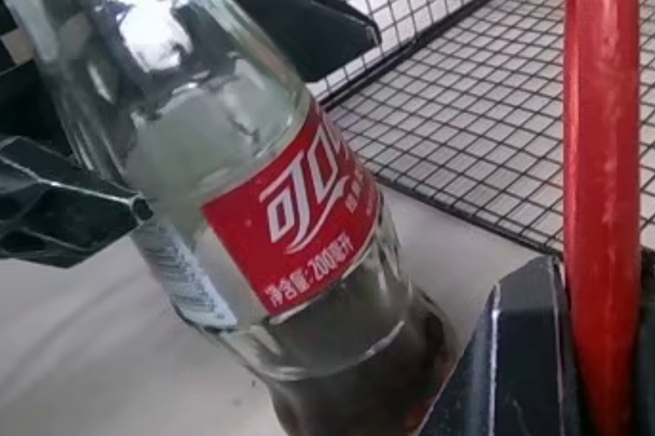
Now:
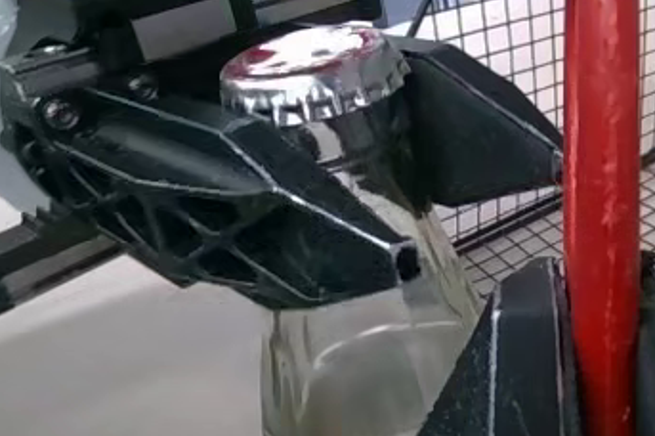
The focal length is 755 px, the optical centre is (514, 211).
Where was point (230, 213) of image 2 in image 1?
on the gripper
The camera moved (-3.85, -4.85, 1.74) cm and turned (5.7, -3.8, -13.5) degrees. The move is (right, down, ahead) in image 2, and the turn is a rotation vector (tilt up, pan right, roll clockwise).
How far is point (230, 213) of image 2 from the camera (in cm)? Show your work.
Same point in image 1: it moves with the camera, so can't triangulate
Depth by eye ≈ 10.4 cm
